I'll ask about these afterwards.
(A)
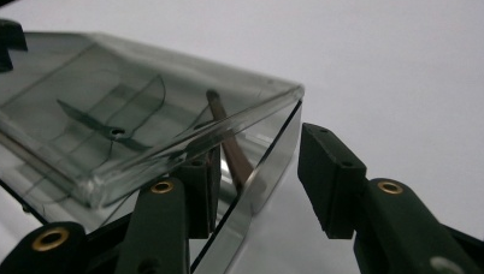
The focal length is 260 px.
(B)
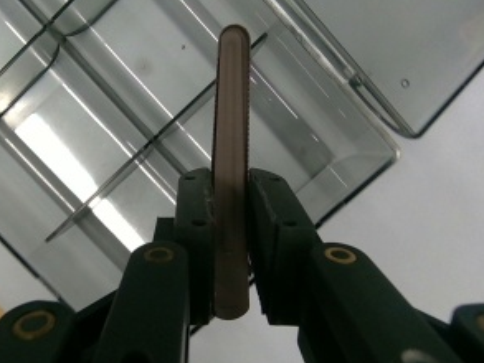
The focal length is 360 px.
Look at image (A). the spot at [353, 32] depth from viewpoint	26.0 centimetres.
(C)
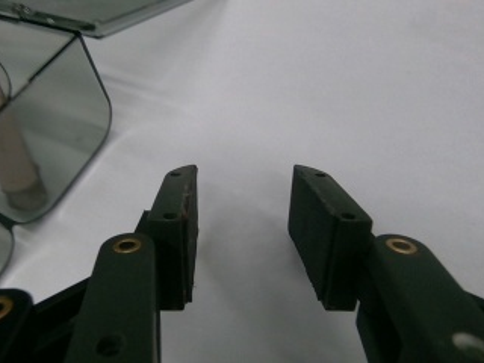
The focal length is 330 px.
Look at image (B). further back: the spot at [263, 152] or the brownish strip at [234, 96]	The spot at [263, 152].
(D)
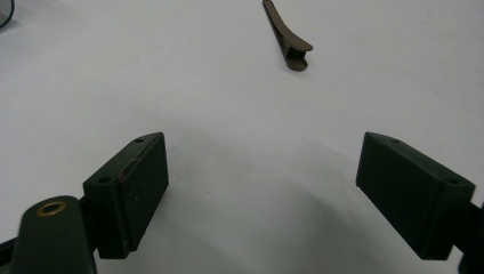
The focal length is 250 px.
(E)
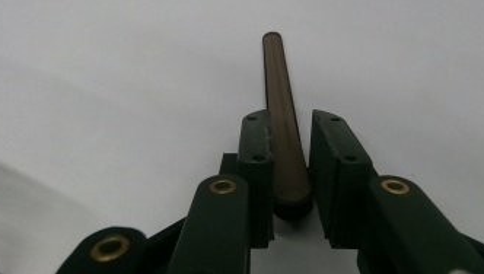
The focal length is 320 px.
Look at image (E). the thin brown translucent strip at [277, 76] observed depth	12.3 centimetres.
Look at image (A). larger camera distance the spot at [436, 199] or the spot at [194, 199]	The spot at [436, 199].
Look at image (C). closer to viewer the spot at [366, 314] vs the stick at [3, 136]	The spot at [366, 314].
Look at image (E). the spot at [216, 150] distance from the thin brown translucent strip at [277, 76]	3.8 centimetres.
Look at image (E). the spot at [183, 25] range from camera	14.1 centimetres.
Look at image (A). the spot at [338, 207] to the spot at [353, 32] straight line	23.7 centimetres.
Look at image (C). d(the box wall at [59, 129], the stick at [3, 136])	2.1 centimetres.
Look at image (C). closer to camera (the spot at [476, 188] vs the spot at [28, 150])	The spot at [28, 150].
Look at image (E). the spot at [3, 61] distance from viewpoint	13.7 centimetres.
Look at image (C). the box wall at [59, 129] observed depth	11.0 centimetres.
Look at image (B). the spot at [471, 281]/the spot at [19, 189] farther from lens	The spot at [471, 281].
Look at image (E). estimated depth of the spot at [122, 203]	11.1 centimetres.
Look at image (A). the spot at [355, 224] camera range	7.4 centimetres.
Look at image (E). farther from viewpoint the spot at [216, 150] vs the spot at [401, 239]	The spot at [216, 150].
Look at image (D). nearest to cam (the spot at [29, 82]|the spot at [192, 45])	The spot at [29, 82].
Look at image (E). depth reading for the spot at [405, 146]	11.3 centimetres.
